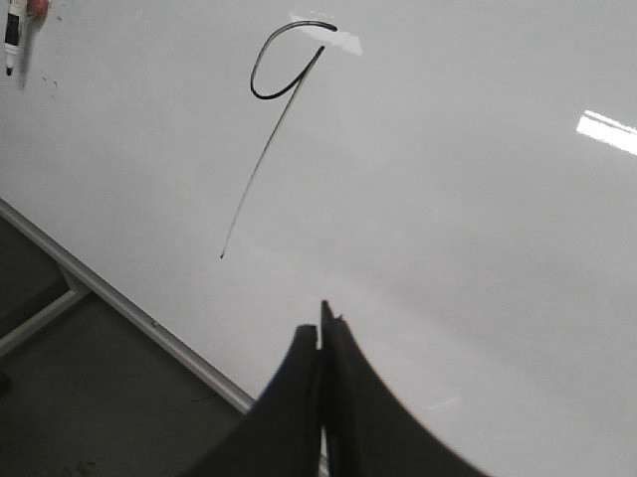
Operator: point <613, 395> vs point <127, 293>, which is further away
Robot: Point <127, 293>
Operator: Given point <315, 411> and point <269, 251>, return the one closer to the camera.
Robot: Point <315, 411>
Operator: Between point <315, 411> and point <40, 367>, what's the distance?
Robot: 1263 mm
